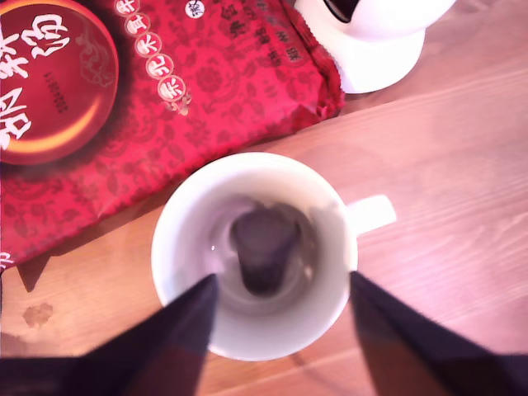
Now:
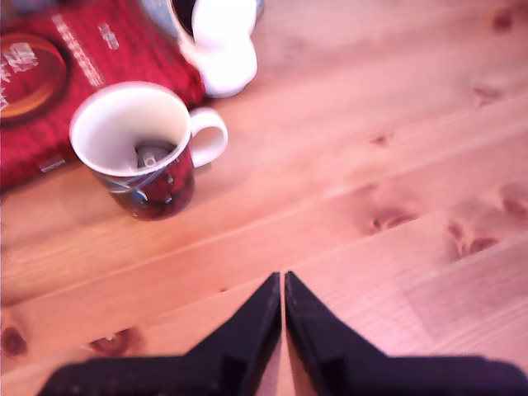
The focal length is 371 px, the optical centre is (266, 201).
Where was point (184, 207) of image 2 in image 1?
hidden
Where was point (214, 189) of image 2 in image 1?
hidden
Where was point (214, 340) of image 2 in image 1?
on the gripper
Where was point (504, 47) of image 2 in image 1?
out of view
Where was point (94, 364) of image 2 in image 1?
on the gripper
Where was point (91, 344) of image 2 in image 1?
out of view
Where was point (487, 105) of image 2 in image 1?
out of view
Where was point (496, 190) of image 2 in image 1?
out of view
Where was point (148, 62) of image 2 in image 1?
[256, 48]
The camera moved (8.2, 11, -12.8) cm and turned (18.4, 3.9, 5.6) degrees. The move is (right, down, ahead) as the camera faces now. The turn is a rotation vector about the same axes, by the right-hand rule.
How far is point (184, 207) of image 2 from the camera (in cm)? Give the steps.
Match in image 1: hidden, so can't triangulate
Estimated depth ≈ 31.4 cm
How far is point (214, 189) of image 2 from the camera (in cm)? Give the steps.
Match in image 1: hidden, so can't triangulate
Estimated depth ≈ 32.6 cm
